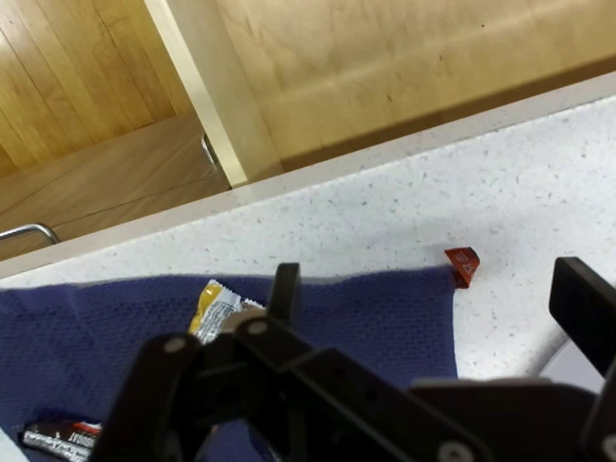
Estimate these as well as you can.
> So how far away from us is the counter seen at (565, 192) in this picture? Measure in cm. Roughly is fine. Write numbers in words.
twenty-three centimetres
> Let me know the depth of the surface at (477, 144). Measure in cm. Roughly is fine. Write numbers in words.
twenty-two centimetres
> Taking depth into account, what's the distance between the counter seen at (565, 192) and the surface at (477, 144)? Measure in cm. Roughly is fine. Write numbers in words.
five centimetres
